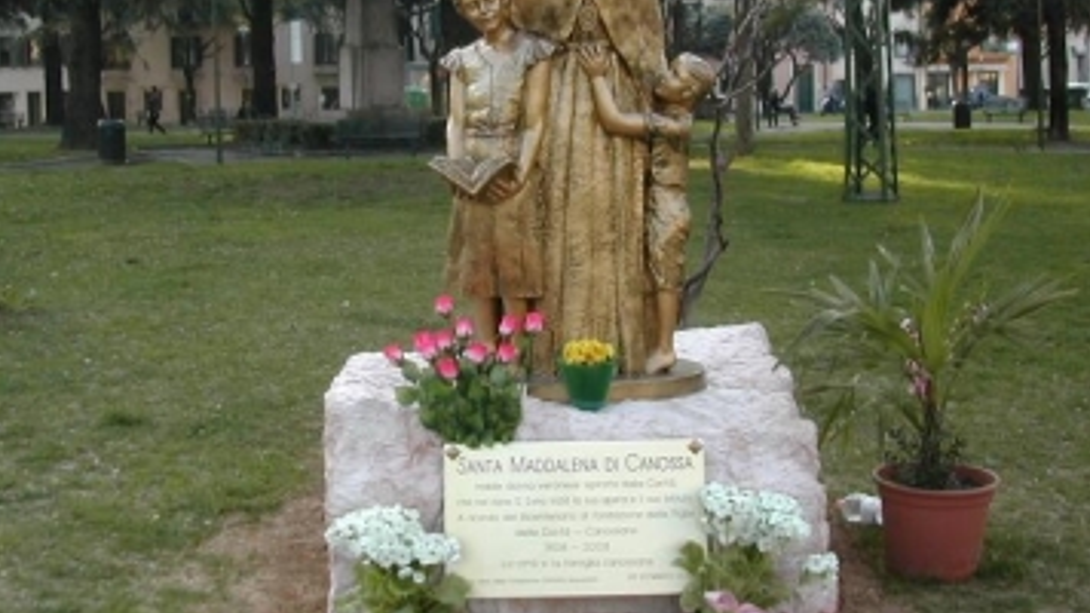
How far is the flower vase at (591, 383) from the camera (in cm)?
523.0
